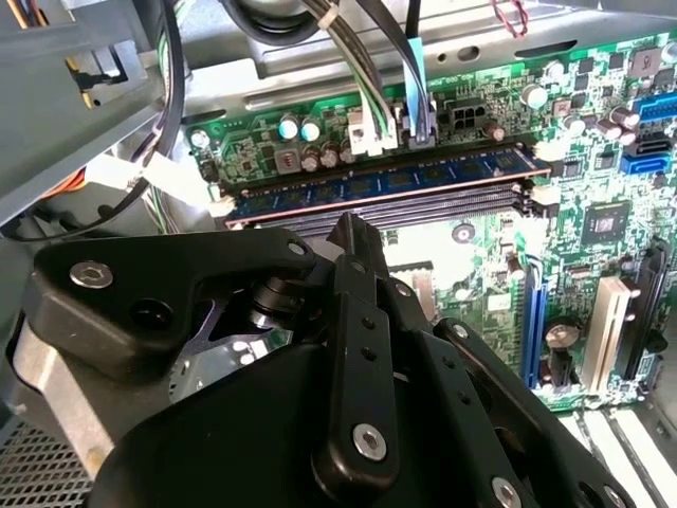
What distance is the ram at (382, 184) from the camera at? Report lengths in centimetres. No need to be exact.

18 cm

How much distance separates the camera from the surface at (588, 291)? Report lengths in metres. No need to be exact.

0.24 m

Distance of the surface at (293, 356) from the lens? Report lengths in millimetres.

83 mm

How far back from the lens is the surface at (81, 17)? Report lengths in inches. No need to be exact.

5 in

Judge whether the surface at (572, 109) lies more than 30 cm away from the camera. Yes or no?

no

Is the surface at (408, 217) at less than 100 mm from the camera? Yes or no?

no

